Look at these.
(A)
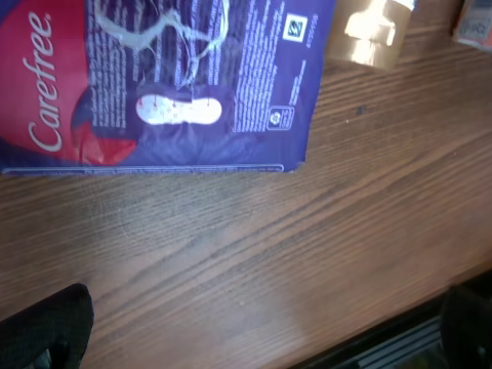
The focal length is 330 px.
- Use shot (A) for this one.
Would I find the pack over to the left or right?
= left
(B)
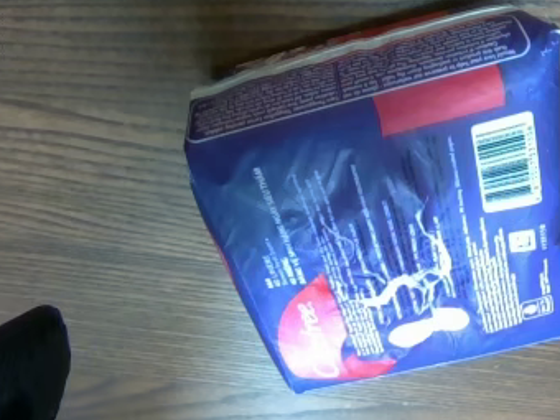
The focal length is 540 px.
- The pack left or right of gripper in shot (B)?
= right
